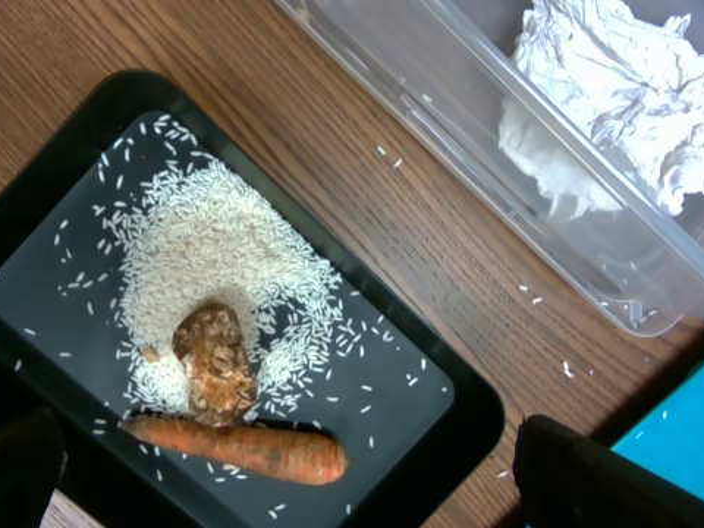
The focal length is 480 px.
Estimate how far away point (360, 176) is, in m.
0.274
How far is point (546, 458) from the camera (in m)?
0.085
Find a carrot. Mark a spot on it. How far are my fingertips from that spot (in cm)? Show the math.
Where the fingertips would meet: pixel (285, 434), depth ~ 9.5 cm
Carrot: pixel (299, 456), depth ~ 25.8 cm
Ahead = object depth - fingertip depth = 25.8 - 9.5 = 16.3 cm
Right of the fingertips ~ 0.6 cm
Down from the fingertips ~ 7.0 cm
Distance = sqrt(ahead**2 + right**2 + down**2) = sqrt(16.3**2 + 0.6**2 + 7.0**2) = 17.7 cm
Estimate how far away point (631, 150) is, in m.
0.240
